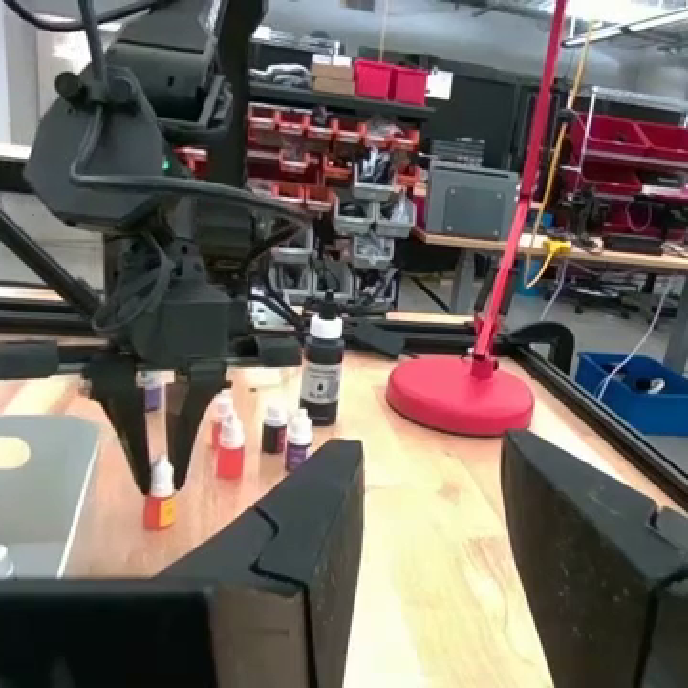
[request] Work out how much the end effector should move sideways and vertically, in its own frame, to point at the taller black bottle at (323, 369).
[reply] left 2.1 inches, then down 5.7 inches
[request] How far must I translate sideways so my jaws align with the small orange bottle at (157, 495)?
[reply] left 5.7 inches
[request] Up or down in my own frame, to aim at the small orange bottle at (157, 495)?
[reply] down
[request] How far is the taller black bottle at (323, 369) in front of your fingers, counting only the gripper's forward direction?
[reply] 15.6 inches
